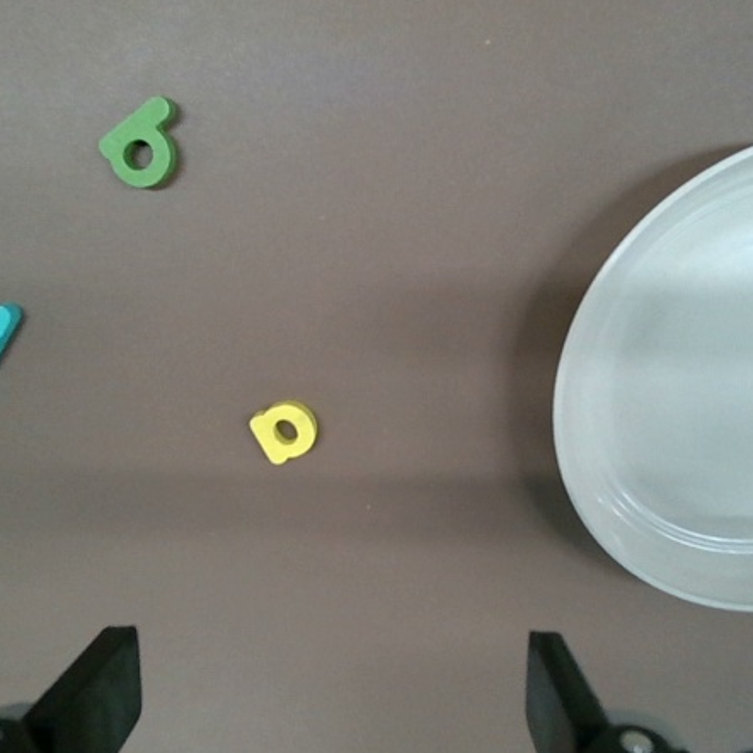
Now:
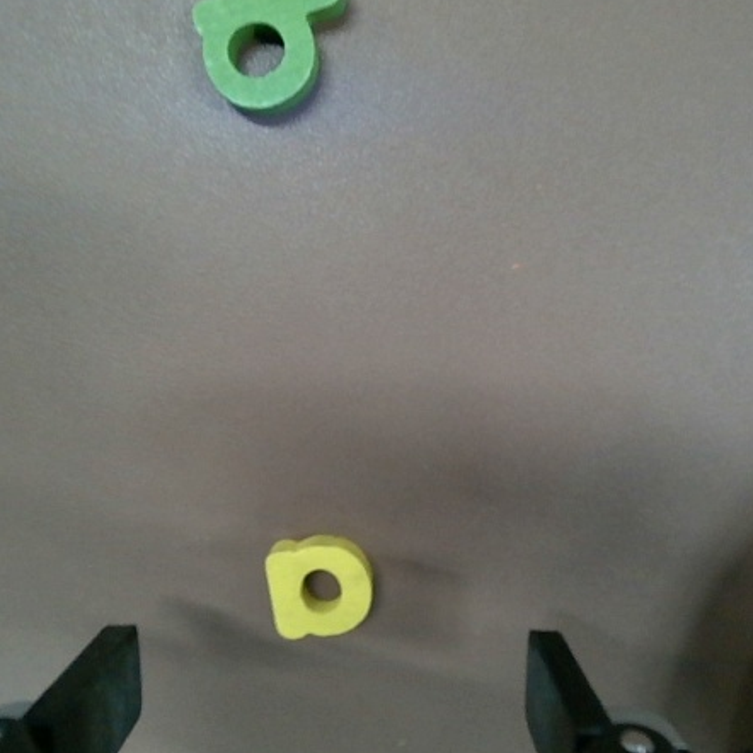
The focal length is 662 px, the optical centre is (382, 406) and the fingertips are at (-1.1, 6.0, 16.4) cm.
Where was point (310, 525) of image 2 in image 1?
[268, 397]
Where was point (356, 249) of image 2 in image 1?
[235, 237]
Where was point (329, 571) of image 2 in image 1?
[286, 419]
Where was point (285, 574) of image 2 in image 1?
[262, 428]
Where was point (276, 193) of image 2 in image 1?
[181, 223]
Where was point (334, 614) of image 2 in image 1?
[297, 442]
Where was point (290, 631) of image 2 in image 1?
[277, 459]
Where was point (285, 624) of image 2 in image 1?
[273, 456]
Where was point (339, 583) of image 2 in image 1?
[294, 424]
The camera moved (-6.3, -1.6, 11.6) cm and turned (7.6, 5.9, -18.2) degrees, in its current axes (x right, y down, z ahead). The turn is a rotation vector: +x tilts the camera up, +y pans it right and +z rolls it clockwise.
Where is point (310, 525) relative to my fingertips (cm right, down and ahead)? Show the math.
Same point in image 1: (268, 397)
Lens distortion: small
Without the rotation = (268, 397) rotated by (-7.6, -5.9, 18.2) degrees = (192, 437)
Parallax in x = 192 − 310 = -118 px
Pixels from centre = 192 − 382 = -190 px
Depth = (focal length × move right − pixels from centre × move ahead) / parallax = (662 × (-6.3) − (-190) × 11.6) / (-118) = (-4170.6 − (-2204)) / (-118) = -1966.6 / (-118) = 16.7 cm
Right of the camera = (x − centre x) × depth / focal length = (310 − 382) × 16.7 / 662 = -1.8 cm
Down from the camera = (y − centre y) × depth / focal length = (525 − 406) × 16.7 / 662 = 3.0 cm
From the fingertips = (right, down, depth) − fingertips = (-1.8, 3.0, 16.7) − (-1.1, 6.0, 16.4) = (-0.7, -3.0, 0.3) cm
Between the fingers? no
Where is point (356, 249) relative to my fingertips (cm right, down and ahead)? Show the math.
Same point in image 1: (235, 237)
Lens distortion: small
Without the rotation = (235, 237) rotated by (-7.6, -5.9, 18.2) degrees = (215, 276)
Parallax in x = 215 − 356 = -141 px
Pixels from centre = 215 − 382 = -167 px
Depth = (focal length × move right − pixels from centre × move ahead) / parallax = (662 × (-6.3) − (-167) × 11.6) / (-141) = (-4170.6 − (-1937.2)) / (-141) = -2233.4 / (-141) = 15.8 cm
Right of the camera = (x − centre x) × depth / focal length = (356 − 382) × 15.8 / 662 = -0.6 cm
Down from the camera = (y − centre y) × depth / focal length = (249 − 406) × 15.8 / 662 = -3.7 cm
From the fingertips = (right, down, depth) − fingertips = (-0.6, -3.7, 15.8) − (-1.1, 6.0, 16.4) = (0.5, -9.7, -0.6) cm
Between the fingers? no
